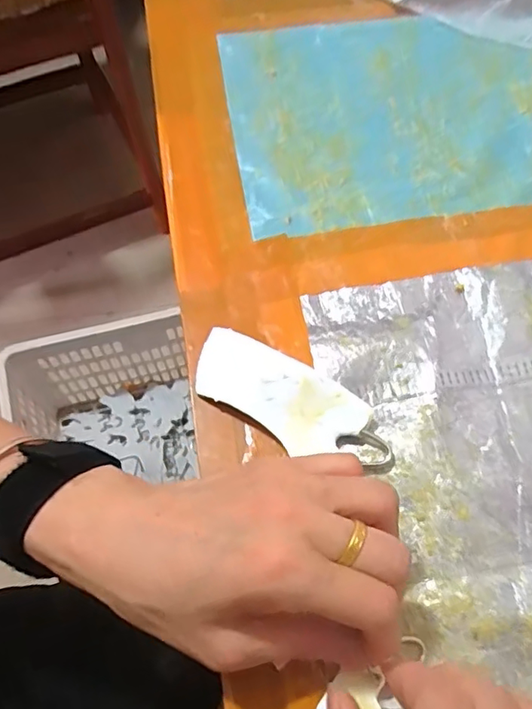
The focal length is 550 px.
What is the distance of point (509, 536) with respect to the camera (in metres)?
0.243

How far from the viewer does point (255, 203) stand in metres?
0.351

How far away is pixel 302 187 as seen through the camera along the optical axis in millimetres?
359

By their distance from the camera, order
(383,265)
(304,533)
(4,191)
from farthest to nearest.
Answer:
(4,191) → (383,265) → (304,533)

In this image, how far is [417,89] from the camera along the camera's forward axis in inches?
15.78

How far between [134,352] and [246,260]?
67.8cm

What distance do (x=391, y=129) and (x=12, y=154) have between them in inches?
54.29

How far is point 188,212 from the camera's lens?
35.3cm

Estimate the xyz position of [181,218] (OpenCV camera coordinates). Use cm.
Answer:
(-4.6, -7.2, 35.1)

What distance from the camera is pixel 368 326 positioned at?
12.01 inches

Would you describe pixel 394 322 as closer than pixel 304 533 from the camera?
No

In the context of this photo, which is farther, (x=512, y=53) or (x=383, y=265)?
(x=512, y=53)

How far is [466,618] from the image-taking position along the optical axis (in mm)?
223

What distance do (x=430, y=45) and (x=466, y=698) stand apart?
1.356ft

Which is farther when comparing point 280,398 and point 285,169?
point 285,169

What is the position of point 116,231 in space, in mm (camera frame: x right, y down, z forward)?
(-299, -228, 1246)

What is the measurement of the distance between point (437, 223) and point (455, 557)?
0.639 ft

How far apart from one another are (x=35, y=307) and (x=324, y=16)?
3.132 feet

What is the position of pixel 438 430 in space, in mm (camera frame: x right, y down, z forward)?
(89, 41, 272)

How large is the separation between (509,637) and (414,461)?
0.092m

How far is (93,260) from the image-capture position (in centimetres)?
126.6

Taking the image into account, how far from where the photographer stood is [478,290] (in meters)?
0.313

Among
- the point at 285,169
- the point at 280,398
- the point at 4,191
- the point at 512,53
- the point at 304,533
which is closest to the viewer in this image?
the point at 304,533
